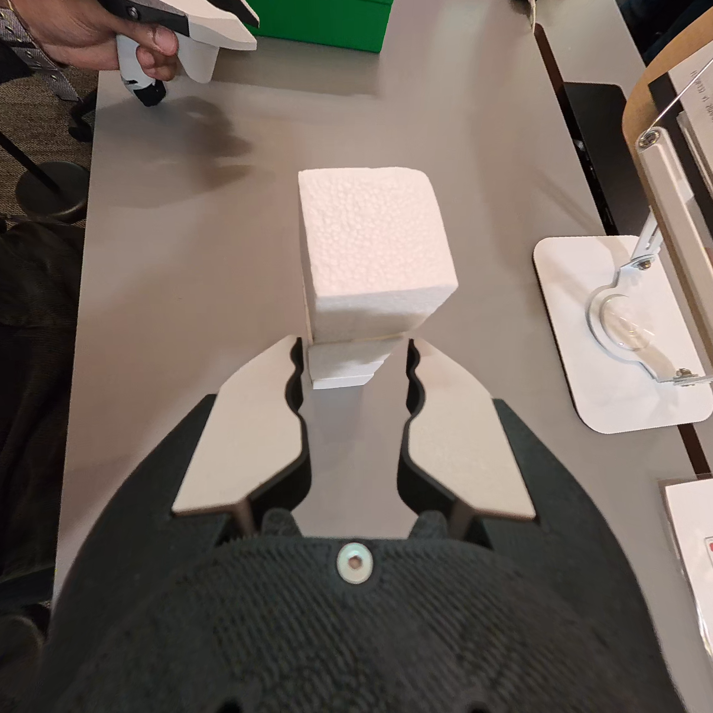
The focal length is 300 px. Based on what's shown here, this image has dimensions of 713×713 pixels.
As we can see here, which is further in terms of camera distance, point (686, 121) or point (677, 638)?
point (677, 638)

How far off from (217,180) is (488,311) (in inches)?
12.82

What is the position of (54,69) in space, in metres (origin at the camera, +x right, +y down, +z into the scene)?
(-0.281, -0.266, 0.278)

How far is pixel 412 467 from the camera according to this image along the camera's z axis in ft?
0.236

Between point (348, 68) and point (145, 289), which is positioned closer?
point (145, 289)

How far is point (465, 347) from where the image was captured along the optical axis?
311 mm

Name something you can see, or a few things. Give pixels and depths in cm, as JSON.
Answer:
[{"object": "green bin", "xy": [328, 27], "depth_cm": 36.9}, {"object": "grey table", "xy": [192, 270], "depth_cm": 29.4}, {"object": "white foam block", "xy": [370, 250], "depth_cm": 9.3}]

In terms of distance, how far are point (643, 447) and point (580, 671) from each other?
0.381 m

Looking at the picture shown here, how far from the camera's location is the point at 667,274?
0.366 metres

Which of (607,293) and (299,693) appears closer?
(299,693)

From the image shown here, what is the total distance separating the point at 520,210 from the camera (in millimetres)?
365

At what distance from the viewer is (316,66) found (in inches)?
14.93

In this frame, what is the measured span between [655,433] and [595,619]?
38.4 centimetres

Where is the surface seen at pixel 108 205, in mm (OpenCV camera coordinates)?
(-248, -151, 299)

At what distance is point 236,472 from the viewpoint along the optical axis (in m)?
0.069

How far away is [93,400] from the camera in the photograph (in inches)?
10.00

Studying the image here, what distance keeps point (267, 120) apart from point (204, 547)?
43.4 cm

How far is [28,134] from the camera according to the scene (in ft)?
3.496
